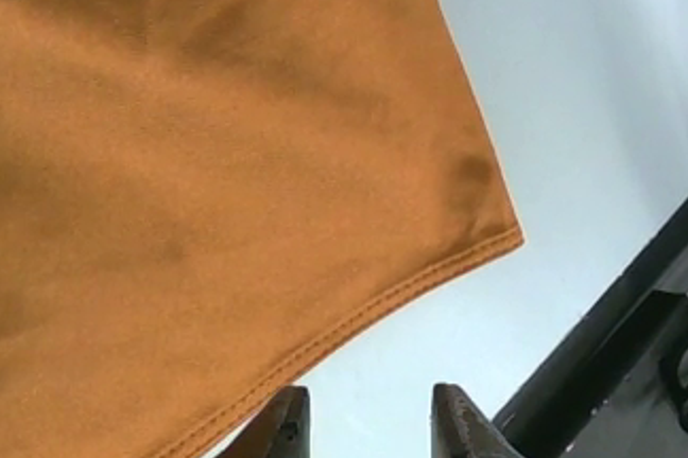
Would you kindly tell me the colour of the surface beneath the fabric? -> The surface is a pale bluish white.
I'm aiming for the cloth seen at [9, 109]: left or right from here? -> Left.
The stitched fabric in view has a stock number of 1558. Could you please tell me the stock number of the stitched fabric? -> Its stock number is 1558.
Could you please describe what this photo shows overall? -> A piece of orange-brown fabric with a stitched hem lies spread over a smooth, pale surface. Two dark gripper fingers reach in from the bottom edge of the photo. A black edge runs diagonally across the lower right corner, with a darker area beyond it.
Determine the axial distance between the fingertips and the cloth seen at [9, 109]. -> Roughly 8.0 cm.
